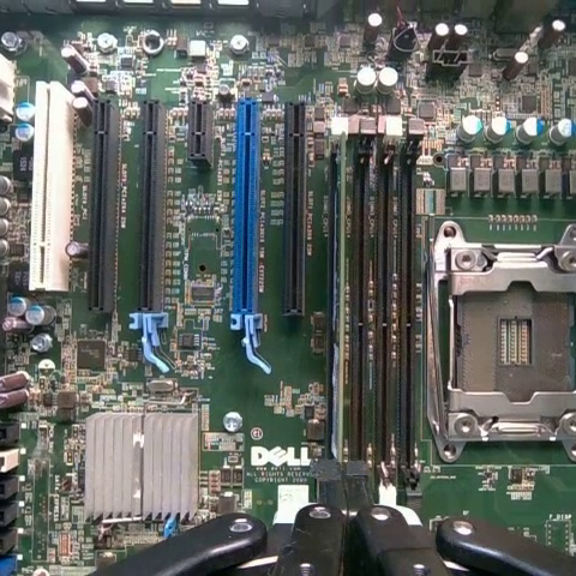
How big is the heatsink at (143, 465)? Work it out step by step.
Physical size ≈ 4.5 cm
Endpoints: (85, 465), (198, 465)
Size in pixels = 198 - 85 = 113 px
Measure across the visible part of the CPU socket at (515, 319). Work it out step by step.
Physical size ≈ 8.4 cm
Endpoints: (515, 245), (515, 441)
Size in pixels = 441 - 245 = 196 px
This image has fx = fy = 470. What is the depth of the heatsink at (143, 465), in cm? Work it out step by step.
Depth = focal length · physical size / size in pixels = 470 · 4.5 / 113 = 18.7 cm
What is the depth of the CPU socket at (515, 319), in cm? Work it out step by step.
Depth = focal length · physical size / size in pixels = 470 · 8.4 / 196 = 20.1 cm
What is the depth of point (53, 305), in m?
0.204
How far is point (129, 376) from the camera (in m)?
0.203
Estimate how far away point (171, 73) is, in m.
0.209
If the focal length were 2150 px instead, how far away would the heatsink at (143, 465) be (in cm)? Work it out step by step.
Depth = focal length · physical size / size in pixels = 2150 · 4.5 / 113 = 85.6 cm
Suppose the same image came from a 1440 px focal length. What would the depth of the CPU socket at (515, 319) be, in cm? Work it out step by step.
Depth = focal length · physical size / size in pixels = 1440 · 8.4 / 196 = 61.7 cm
